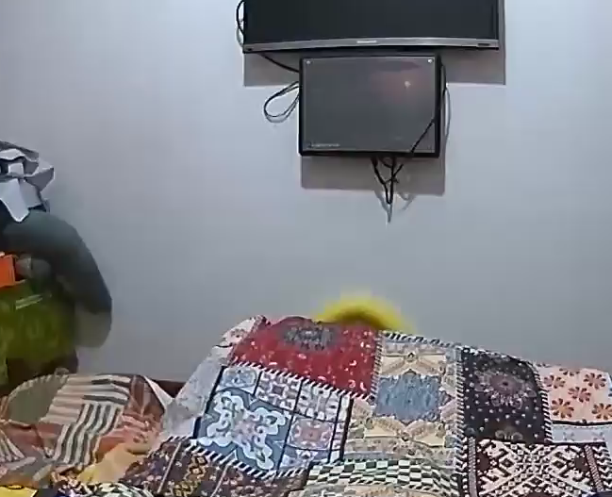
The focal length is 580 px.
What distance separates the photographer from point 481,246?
161.4cm

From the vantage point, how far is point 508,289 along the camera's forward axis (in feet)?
5.280

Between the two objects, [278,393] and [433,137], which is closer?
[278,393]

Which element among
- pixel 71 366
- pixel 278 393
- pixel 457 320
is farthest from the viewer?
pixel 71 366

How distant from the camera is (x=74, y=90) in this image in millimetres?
1886

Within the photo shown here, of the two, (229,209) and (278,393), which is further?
(229,209)

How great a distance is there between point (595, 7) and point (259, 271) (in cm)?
129.3

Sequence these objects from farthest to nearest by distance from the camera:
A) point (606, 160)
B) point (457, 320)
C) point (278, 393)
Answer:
point (457, 320) > point (606, 160) > point (278, 393)

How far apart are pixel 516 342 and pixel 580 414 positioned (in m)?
0.817

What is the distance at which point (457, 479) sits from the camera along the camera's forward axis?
2.375ft

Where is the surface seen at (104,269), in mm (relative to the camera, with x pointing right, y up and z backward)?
(-696, -58, -1935)

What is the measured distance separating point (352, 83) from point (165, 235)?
0.766 metres

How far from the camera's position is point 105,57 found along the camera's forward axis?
6.045ft

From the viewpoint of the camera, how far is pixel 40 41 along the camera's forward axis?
190.4 centimetres

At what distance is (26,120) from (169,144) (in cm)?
62.1

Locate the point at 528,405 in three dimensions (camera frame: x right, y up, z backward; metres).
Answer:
(0.354, -0.241, -0.854)

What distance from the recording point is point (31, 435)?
3.549ft

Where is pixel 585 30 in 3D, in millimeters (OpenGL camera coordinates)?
(777, 647, -1448)

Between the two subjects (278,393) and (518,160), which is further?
(518,160)

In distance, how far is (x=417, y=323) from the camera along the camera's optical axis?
1698 mm

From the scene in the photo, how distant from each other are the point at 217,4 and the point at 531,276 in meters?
1.260

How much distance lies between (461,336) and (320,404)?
0.904 meters

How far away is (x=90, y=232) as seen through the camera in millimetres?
1930
